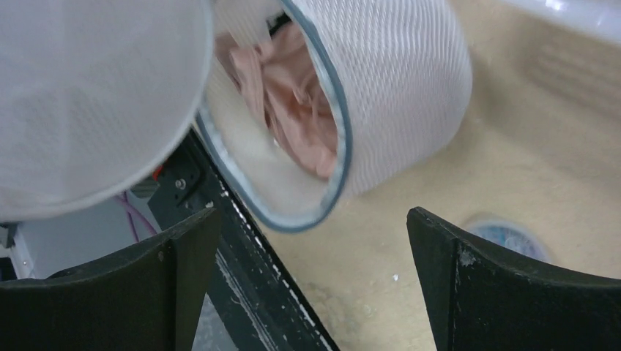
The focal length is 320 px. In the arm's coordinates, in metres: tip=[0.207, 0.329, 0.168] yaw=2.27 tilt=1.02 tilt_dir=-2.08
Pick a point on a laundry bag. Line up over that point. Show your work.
Laundry bag: pixel (384, 47)
Going straight down, the gripper lands at: (401, 201)
Offset right in the image ~ 0.029 m, after correcting for the viewing angle (in raw pixels, the point is left of the landing spot)
Offset up in the image ~ 0.081 m
Image right, in the arm's axes = (cos(yaw), sin(yaw)) = (cos(2.27), sin(2.27)) = (-0.644, 0.765)
Image up, in the arm's axes = (-sin(yaw), cos(yaw)) = (-0.765, -0.644)
Move = offset right * image right + offset up * image up = 0.029 * (-0.644, 0.765) + 0.081 * (-0.765, -0.644) = (-0.081, -0.030) m
New position = tip + move = (0.207, 0.329) + (-0.081, -0.030) = (0.126, 0.299) m
Length of the move = sqrt((-0.081)**2 + (-0.030)**2) = 0.086 m
Lined up to begin with (within 0.02 m)? 0.086 >= 0.02, so no
